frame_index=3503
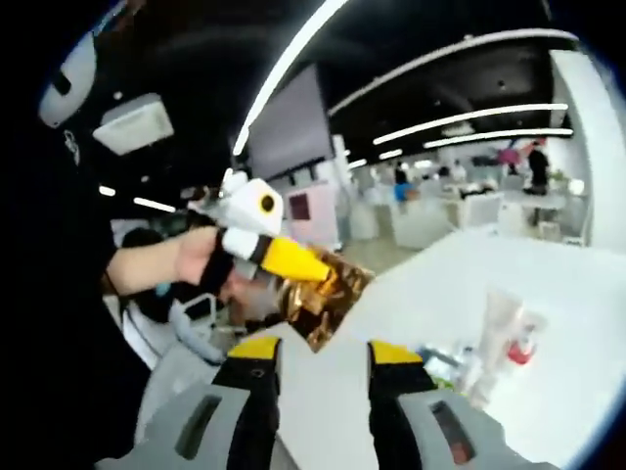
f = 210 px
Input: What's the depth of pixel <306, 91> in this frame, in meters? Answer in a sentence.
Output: The camera sees pixel <306, 91> at a depth of 0.5 meters.
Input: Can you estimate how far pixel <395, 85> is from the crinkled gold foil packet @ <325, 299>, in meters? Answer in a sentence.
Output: A straight line from the crinkled gold foil packet @ <325, 299> to pixel <395, 85> would be 3.7 meters long.
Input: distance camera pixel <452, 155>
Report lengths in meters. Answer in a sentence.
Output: Looking through the camera, pixel <452, 155> is about 3.9 meters away.
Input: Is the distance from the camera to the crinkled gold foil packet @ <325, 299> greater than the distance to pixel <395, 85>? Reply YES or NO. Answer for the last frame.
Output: NO
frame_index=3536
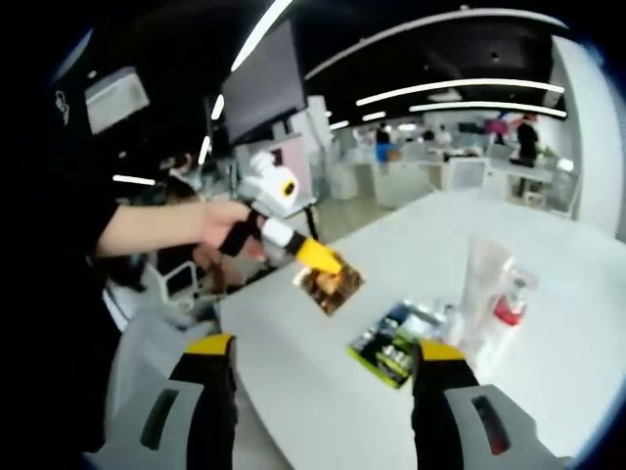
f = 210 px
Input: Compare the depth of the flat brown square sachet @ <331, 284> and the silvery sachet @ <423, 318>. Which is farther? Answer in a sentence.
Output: Seen from the camera, of the flat brown square sachet @ <331, 284> and the silvery sachet @ <423, 318> the further one is the silvery sachet.
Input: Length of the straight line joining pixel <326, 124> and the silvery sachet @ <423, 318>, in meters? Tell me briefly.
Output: Straight-line distance, pixel <326, 124> to the silvery sachet @ <423, 318>: 4.7 meters.
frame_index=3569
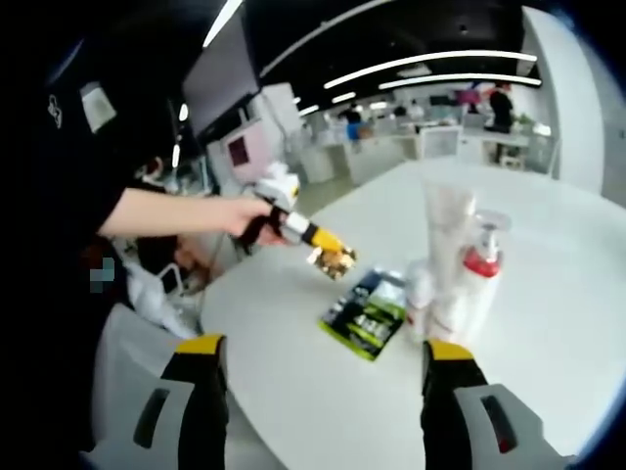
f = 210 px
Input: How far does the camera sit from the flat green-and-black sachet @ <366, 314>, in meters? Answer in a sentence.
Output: The depth of the flat green-and-black sachet @ <366, 314> is 0.3 meters.
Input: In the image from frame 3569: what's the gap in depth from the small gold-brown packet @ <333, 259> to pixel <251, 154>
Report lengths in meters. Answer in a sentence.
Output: Compared with the small gold-brown packet @ <333, 259>, pixel <251, 154> is farther from the lens by 0.4 meters.
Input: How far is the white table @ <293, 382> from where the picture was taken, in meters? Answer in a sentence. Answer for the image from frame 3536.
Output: The white table @ <293, 382> appears at a camera distance of 0.3 meters.
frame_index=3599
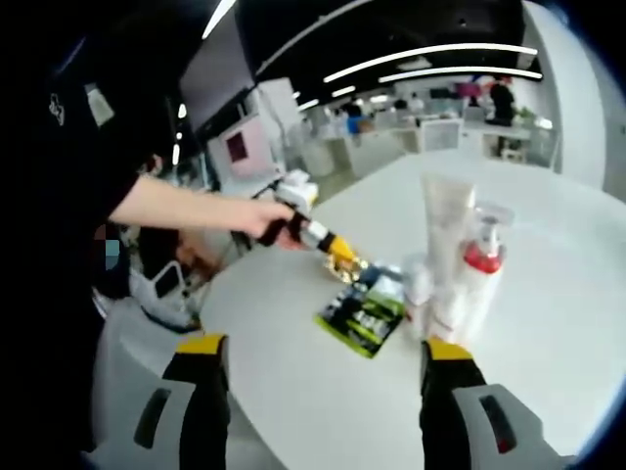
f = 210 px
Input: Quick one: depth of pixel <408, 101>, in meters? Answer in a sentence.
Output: The distance from the camera to pixel <408, 101> is 3.6 meters.
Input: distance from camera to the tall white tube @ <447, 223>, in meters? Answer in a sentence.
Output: Relative to the camera, the tall white tube @ <447, 223> sits at a depth of 0.2 meters.
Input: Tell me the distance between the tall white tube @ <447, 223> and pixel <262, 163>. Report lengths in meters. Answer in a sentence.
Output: The Euclidean distance from the tall white tube @ <447, 223> to pixel <262, 163> measures 0.7 meters.
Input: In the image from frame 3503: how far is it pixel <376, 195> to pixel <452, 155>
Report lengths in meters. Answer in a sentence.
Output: Pixel <376, 195> and pixel <452, 155> sit about 2.6 meters from each other.
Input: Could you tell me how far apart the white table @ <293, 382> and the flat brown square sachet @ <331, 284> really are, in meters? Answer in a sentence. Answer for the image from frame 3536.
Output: The actual distance between the white table @ <293, 382> and the flat brown square sachet @ <331, 284> is close to 0.2 meters.
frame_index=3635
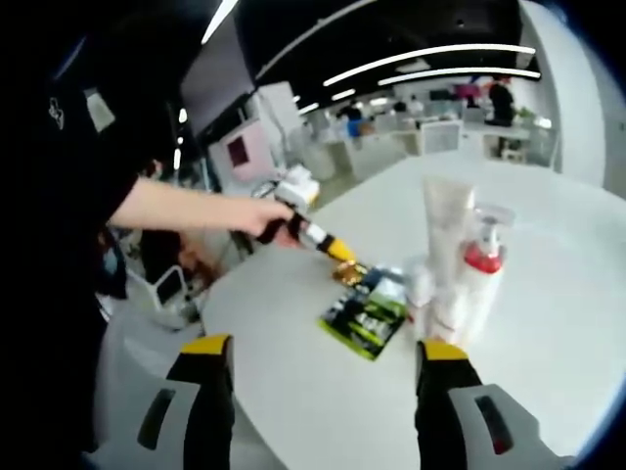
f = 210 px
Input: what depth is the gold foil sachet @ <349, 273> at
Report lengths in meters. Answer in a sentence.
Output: The estimated depth of the gold foil sachet @ <349, 273> from the camera is 0.4 meters.
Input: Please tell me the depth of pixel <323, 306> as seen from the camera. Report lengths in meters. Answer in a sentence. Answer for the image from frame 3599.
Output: Pixel <323, 306> is at a depth of 0.3 meters.
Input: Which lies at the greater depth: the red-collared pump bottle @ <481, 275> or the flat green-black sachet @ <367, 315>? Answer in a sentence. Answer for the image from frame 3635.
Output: Of the two, the red-collared pump bottle @ <481, 275> and the flat green-black sachet @ <367, 315>, the farther is the flat green-black sachet.
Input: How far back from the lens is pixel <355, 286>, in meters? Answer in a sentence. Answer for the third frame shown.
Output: The distance between the lens and pixel <355, 286> is 0.4 meters.
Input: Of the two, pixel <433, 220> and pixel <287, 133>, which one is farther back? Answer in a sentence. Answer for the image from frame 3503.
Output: When pixel <433, 220> and pixel <287, 133> are compared by camera distance, the farther is pixel <433, 220>.
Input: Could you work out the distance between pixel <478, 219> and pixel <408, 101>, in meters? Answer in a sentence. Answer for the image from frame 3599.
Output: Between pixel <478, 219> and pixel <408, 101>, the distance is 5.0 meters.
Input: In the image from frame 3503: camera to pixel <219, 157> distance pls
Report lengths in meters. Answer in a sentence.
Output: Measured from the camera, pixel <219, 157> is 3.7 meters away.
